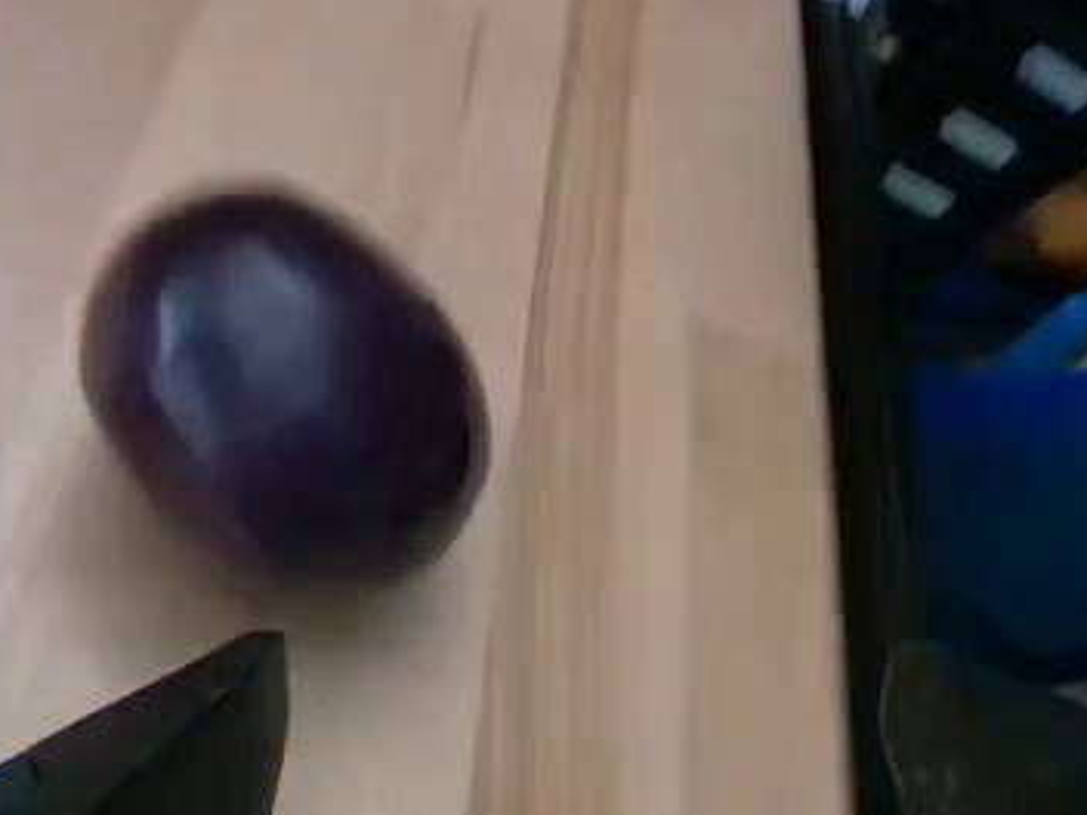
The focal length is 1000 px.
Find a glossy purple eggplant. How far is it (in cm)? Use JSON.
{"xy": [276, 362], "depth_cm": 14.3}
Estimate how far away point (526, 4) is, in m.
0.305
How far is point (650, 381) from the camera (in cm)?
26.0
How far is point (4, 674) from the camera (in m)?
0.161
